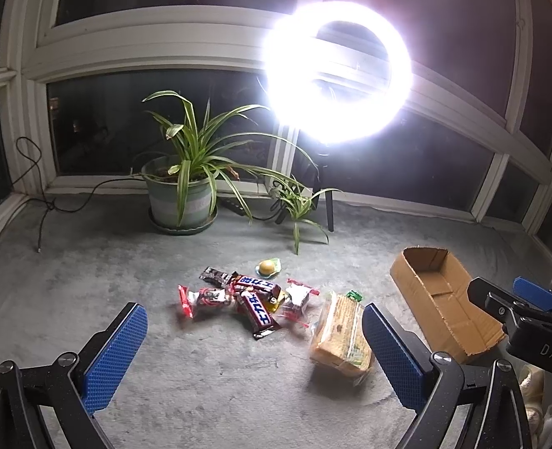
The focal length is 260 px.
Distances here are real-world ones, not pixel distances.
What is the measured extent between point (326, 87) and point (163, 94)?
0.287 metres

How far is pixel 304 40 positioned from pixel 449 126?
0.566m

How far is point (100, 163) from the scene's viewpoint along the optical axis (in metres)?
0.573

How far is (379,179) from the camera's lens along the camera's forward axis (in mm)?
738

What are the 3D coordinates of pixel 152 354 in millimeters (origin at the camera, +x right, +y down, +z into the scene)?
(-156, 169, 272)

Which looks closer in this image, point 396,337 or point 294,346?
point 396,337

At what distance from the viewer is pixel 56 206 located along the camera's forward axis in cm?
47.0

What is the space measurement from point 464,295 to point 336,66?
56.7 cm

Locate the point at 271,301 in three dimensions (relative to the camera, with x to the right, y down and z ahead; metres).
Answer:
(-0.006, 0.116, 0.377)

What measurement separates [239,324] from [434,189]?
0.811 meters

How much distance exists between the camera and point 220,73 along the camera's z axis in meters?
0.506

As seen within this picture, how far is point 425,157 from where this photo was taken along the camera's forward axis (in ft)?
2.337

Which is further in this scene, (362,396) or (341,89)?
(341,89)

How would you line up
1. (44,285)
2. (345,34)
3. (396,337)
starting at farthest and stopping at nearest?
(345,34) > (44,285) > (396,337)

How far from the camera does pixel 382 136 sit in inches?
25.86

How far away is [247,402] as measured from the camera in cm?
24.9

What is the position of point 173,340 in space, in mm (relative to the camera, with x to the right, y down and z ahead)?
(-135, 156, 298)

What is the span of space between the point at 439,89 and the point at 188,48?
63.5 centimetres

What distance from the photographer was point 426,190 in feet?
2.587

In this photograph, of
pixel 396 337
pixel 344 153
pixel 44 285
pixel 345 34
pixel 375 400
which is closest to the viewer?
pixel 396 337

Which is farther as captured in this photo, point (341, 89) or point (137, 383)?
point (341, 89)

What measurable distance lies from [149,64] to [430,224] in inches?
35.53

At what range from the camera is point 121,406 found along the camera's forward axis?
0.658 ft
